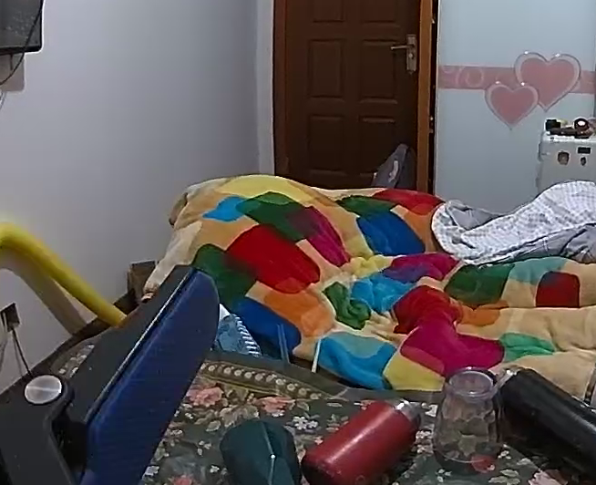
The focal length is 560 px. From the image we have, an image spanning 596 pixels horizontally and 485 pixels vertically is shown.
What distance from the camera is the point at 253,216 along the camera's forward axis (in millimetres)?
1154

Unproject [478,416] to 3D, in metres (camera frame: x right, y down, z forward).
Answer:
(0.165, 0.176, 0.514)

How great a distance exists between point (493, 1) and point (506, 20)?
3.97 inches

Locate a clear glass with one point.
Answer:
[467, 416]

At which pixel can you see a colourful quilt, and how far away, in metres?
(415, 273), 1.118 metres

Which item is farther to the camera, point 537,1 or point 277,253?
point 537,1

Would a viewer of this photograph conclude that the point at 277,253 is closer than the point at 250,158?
Yes

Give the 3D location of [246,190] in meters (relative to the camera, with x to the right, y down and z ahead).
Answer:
(-0.119, -0.114, 1.288)

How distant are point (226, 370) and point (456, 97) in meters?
1.831

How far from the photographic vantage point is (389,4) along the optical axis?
279.0cm

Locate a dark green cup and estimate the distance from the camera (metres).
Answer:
[262, 473], 0.482 metres

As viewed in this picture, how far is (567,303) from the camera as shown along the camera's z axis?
0.948 metres

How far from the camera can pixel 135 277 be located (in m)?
2.086

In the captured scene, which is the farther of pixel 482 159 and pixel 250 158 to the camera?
pixel 250 158

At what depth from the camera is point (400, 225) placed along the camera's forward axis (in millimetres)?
1313

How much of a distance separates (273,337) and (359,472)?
42.3cm

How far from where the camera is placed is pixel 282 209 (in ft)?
3.931

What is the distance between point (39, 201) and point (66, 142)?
8.84 inches

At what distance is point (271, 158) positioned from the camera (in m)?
3.325

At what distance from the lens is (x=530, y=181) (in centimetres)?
229.2

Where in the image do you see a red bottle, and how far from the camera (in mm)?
[360, 448], 508 mm

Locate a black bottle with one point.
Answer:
[579,425]
